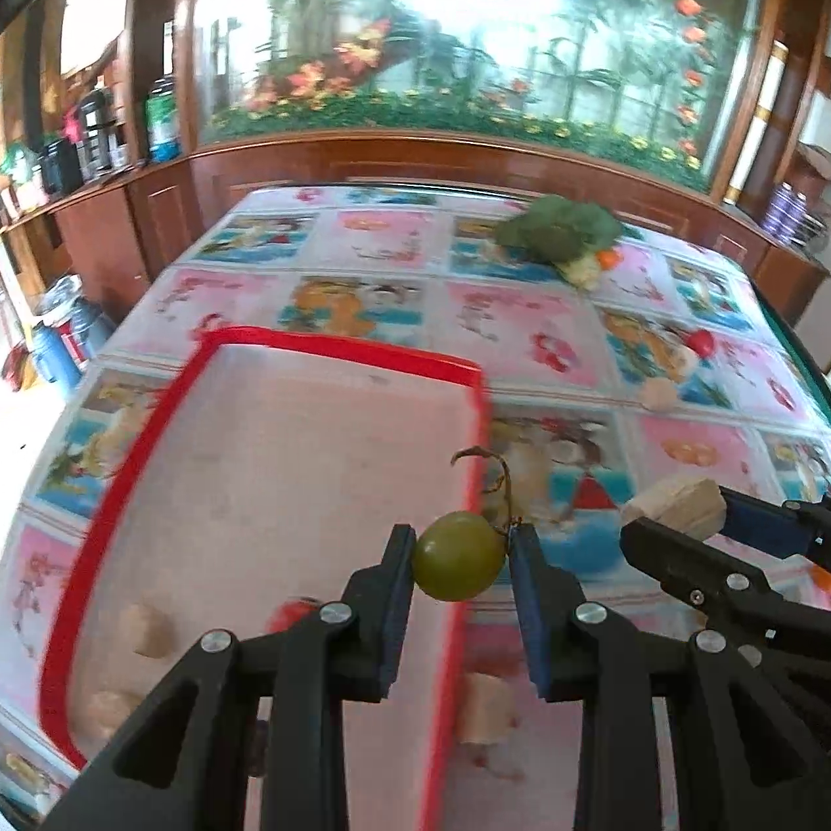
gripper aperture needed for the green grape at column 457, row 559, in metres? About 0.027m.
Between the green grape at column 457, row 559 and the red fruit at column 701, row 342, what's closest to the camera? Going with the green grape.
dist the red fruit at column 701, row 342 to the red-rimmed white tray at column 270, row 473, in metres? My estimate is 0.379m.
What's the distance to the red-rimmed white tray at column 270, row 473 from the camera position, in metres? The camera is 0.213m from the red-rimmed white tray at column 270, row 473.
